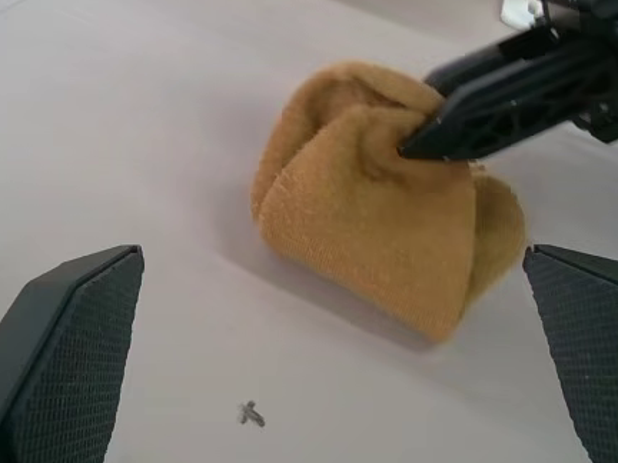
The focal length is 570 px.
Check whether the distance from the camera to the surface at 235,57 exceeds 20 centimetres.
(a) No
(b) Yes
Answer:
b
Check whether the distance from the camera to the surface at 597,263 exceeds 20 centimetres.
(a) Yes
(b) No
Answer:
b
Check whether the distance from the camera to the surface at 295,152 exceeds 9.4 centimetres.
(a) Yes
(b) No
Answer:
a
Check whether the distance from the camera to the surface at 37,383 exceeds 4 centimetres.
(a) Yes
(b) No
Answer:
a
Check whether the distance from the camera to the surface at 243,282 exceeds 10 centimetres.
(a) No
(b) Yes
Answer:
b
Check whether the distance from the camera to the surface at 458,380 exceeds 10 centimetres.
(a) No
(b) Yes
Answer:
b
